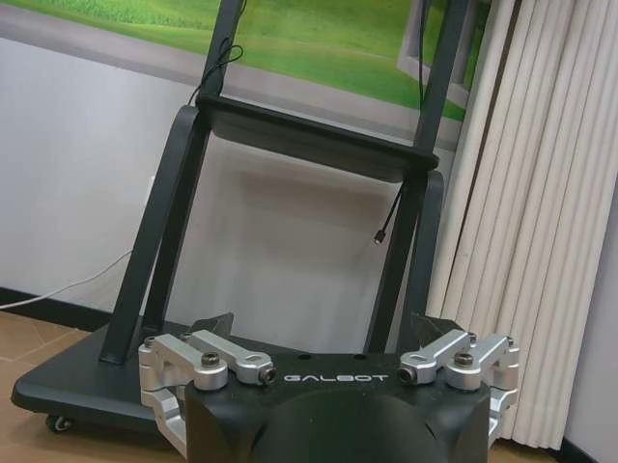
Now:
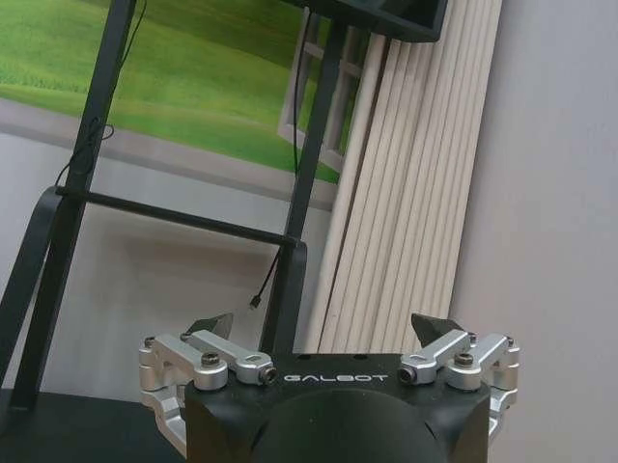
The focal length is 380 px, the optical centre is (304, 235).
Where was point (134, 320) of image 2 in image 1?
[249, 259]
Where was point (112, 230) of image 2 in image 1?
[230, 166]
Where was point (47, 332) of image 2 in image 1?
[175, 257]
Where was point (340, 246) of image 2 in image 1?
[472, 181]
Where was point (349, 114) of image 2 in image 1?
[476, 44]
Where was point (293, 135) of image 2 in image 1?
[416, 67]
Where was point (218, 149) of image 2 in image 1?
[335, 83]
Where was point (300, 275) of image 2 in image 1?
[437, 202]
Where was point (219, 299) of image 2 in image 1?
[334, 241]
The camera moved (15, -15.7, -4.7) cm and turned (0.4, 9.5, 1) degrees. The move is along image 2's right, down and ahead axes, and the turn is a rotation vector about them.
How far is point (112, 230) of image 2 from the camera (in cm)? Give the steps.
Match in image 1: (230, 166)
Lens distortion: small
Without the rotation = (230, 166) rotated by (-0.4, -9.5, -1) degrees = (161, 167)
Shift in y = 167 − 230 = -63 px
Pixels from centre = 167 − 235 = -68 px
Depth = (focal length × move down − pixels from centre × move ahead) / shift = (380 × (-15.7) − (-68) × (-4.7)) / (-63) = (-5966 − 319.6) / (-63) = -6285.6 / (-63) = 99.8 cm
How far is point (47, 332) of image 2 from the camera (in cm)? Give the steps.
Match in image 1: (175, 257)
Lens distortion: small
Without the rotation = (175, 257) rotated by (-0.4, -9.5, -1) degrees = (100, 264)
Shift in y = 264 − 332 = -68 px
Pixels from centre = 264 − 235 = 29 px
Depth = (focal length × move down − pixels from centre × move ahead) / shift = (380 × (-15.7) − 29 × (-4.7)) / (-68) = (-5966 − (-136.3)) / (-68) = -5829.7 / (-68) = 85.7 cm
